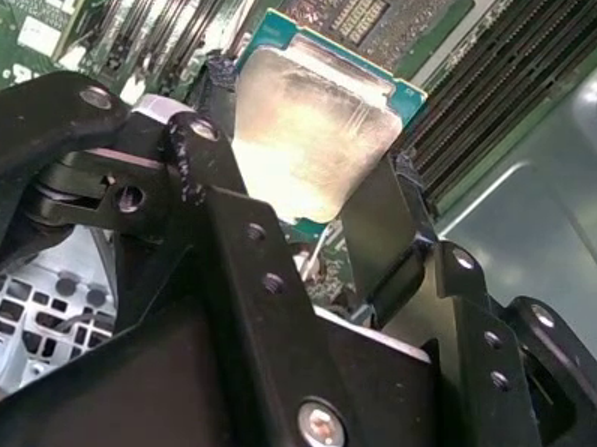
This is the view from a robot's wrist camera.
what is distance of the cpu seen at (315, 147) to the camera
Approximately 14.7 cm.
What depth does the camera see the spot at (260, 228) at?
About 8.9 cm.
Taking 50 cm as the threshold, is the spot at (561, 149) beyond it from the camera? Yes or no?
No.
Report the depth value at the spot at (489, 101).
23.4 cm.
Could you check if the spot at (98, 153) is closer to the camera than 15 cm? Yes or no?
Yes.
